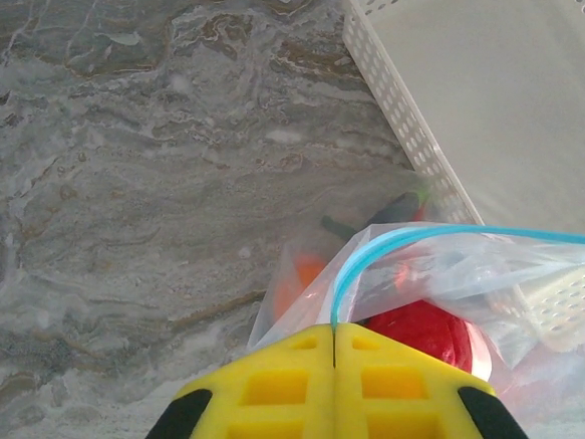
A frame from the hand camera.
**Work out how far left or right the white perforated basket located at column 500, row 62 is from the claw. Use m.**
About 0.173 m to the right, I think.

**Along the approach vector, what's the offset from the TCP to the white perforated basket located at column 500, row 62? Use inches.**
That'd be 13.9 in.

